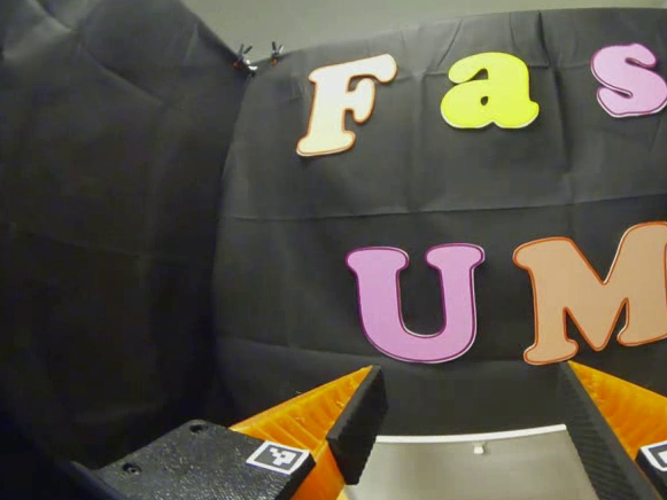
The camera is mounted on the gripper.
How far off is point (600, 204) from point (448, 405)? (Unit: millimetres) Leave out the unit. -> 574
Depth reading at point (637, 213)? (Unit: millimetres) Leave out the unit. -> 510
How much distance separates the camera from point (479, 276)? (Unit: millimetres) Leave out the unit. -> 664
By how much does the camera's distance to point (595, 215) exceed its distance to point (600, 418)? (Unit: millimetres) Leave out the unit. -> 472
